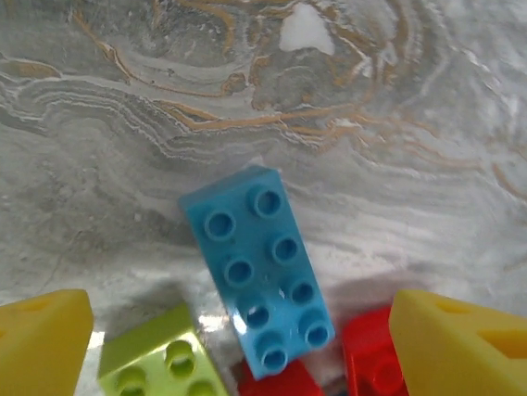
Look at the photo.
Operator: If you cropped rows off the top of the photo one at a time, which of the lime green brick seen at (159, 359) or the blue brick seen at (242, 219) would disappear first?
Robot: The blue brick.
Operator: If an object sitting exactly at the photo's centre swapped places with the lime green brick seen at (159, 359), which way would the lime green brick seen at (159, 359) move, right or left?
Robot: Right.
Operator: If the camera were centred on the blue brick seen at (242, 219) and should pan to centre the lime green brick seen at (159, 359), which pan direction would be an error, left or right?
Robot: Right.
